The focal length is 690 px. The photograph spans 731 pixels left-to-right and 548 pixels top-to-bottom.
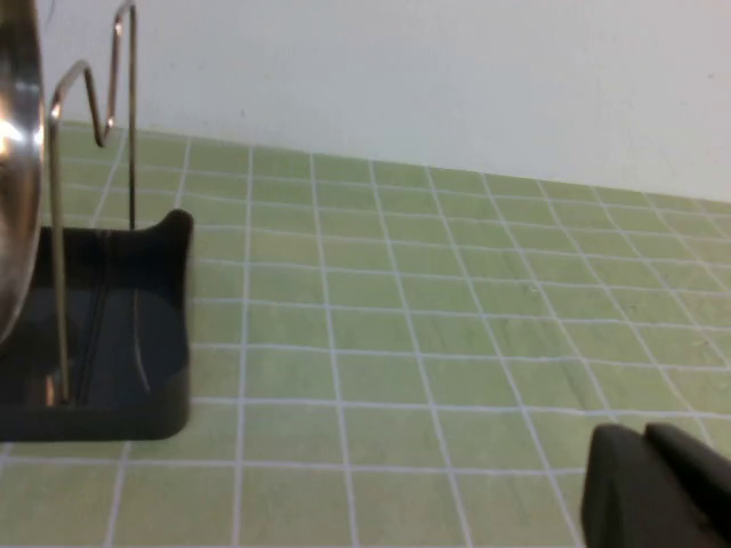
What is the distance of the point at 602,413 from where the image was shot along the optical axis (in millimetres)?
401

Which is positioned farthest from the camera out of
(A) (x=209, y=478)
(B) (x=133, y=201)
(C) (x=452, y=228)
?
(C) (x=452, y=228)

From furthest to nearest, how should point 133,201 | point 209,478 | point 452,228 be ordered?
1. point 452,228
2. point 133,201
3. point 209,478

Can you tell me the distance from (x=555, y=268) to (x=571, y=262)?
0.021 metres

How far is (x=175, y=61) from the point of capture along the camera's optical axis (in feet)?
1.791

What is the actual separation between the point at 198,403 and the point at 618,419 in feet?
0.771

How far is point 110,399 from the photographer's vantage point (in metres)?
0.342

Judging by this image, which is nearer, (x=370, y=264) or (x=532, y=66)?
(x=370, y=264)

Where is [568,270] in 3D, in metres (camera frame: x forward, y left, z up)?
(0.523, -0.154, 0.014)

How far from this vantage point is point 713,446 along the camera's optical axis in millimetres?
397

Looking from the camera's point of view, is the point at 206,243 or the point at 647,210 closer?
the point at 206,243

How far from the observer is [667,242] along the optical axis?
59.0cm

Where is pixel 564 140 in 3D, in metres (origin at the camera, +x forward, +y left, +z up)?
(0.619, -0.179, 0.132)

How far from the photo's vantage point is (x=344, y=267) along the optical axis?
1.537 ft

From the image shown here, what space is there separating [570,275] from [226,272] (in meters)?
0.253

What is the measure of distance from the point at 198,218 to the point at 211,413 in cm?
18.2

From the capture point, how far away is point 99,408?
12.14 inches

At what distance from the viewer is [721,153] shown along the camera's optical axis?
644 mm

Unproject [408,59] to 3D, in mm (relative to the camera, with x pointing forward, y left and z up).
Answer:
(561, -36, 185)

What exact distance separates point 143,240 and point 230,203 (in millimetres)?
98

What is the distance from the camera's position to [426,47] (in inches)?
21.90

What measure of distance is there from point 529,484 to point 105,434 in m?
0.204

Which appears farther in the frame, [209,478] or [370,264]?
[370,264]
